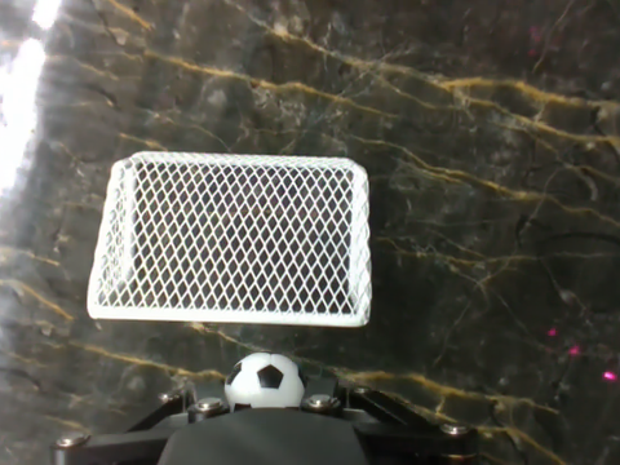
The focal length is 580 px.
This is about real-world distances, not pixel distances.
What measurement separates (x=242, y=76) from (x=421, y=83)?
0.084 metres

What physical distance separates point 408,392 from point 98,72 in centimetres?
21.6

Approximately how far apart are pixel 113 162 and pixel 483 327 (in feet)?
0.646

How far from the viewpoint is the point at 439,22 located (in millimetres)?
273

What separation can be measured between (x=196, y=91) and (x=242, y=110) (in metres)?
0.023

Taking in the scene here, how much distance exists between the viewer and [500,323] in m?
0.290

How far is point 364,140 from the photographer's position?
279 millimetres

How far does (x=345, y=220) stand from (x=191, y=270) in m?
0.078

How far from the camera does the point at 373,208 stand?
28.3 centimetres

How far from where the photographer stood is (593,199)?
0.284 meters

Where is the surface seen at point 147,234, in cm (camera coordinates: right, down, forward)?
(-7.9, 0.1, 27.9)

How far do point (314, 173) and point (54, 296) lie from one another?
0.466ft

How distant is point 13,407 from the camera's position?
0.950 feet

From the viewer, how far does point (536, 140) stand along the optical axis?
0.281 m

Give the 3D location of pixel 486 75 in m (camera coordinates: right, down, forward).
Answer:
(0.082, -0.073, 0.277)

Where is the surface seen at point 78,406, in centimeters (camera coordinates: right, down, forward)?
(-11.7, 8.8, 29.0)

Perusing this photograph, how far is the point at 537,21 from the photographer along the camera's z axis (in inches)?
10.80

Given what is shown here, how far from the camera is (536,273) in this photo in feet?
0.944
